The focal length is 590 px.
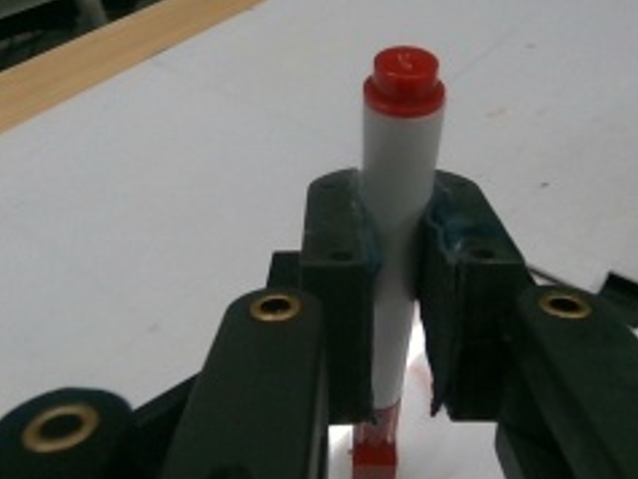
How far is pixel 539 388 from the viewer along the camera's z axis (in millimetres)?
68

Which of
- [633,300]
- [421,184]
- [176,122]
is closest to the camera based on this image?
[421,184]

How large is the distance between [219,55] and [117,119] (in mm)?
74

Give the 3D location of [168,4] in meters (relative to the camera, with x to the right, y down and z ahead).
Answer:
(-0.109, -0.171, 0.439)

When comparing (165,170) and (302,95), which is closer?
(165,170)

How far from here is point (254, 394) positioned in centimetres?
6.2

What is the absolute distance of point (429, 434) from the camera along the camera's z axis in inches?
6.42

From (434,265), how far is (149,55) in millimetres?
335

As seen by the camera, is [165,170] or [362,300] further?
[165,170]

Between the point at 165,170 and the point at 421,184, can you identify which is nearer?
the point at 421,184

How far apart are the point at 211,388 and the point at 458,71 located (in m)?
0.283

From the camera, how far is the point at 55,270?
0.226 metres

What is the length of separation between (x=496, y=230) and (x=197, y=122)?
0.227 m

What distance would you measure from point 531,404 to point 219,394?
0.041m

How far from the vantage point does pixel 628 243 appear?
0.214 meters

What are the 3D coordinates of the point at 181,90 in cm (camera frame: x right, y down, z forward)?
(-7.1, -7.8, 31.4)

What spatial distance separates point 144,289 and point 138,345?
0.083 ft

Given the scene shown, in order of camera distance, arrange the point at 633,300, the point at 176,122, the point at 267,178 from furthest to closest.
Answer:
the point at 176,122, the point at 267,178, the point at 633,300

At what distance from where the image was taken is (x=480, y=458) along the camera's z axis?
157 mm

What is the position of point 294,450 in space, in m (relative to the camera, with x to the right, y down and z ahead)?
(-0.002, 0.020, 0.054)

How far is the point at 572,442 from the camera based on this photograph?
6.0 centimetres

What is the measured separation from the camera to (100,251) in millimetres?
232

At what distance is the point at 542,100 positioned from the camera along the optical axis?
28.7 cm
